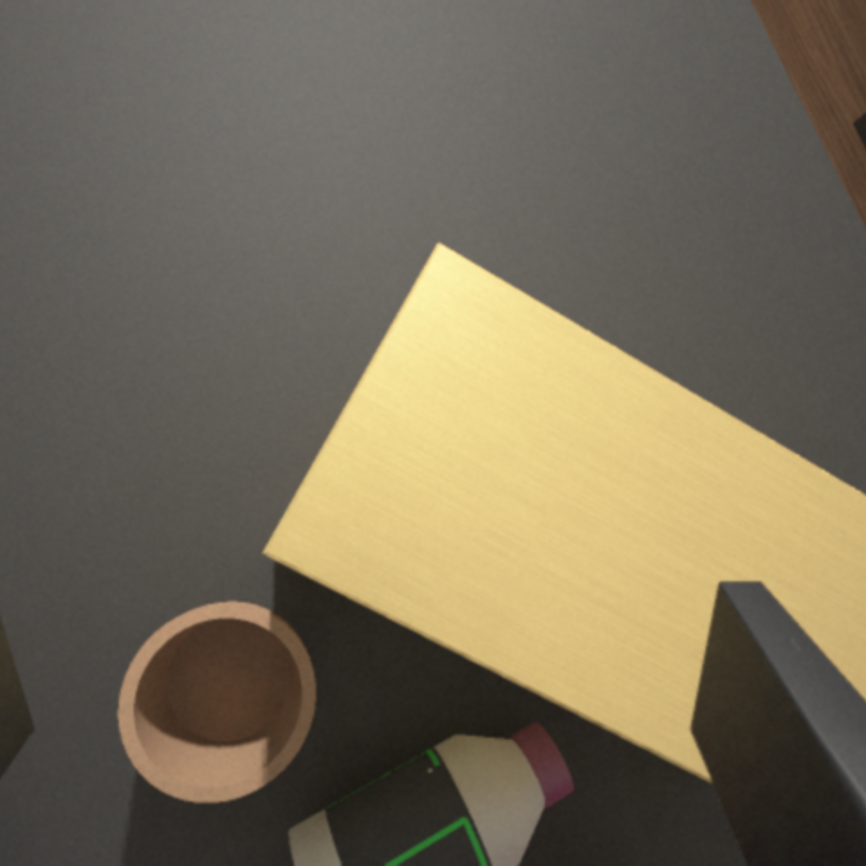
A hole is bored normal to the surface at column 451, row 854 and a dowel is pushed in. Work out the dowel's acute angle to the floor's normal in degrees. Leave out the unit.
0
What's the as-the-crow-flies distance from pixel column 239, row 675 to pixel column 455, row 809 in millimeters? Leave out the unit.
105
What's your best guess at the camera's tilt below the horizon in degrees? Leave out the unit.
74
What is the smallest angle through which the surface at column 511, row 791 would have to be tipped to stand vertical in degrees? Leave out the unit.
55
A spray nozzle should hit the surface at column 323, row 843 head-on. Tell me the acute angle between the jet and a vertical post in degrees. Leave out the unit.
57
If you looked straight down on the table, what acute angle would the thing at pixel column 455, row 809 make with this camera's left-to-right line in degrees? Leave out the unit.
25
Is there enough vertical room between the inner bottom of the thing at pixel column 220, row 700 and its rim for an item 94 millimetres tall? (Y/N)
N.
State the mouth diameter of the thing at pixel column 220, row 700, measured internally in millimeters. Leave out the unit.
57
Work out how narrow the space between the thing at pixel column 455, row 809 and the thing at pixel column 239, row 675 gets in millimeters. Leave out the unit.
28
